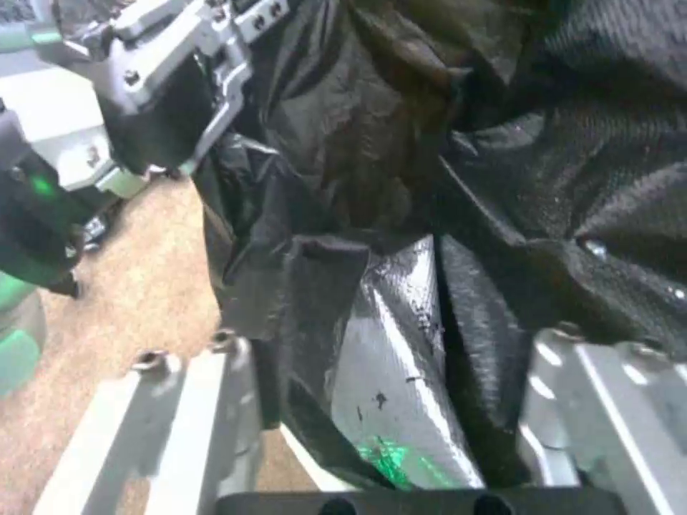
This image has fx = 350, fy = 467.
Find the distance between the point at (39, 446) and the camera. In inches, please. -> Depth: 24.4 in.
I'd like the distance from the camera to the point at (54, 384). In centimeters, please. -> Close to 67.7 cm.
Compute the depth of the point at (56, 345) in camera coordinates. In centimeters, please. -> I'd estimate 72.0 cm.
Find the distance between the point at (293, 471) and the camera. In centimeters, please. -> Looks like 49.6 cm.
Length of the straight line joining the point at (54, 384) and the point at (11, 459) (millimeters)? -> Best guess: 106 mm.
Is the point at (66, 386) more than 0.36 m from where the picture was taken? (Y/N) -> Y
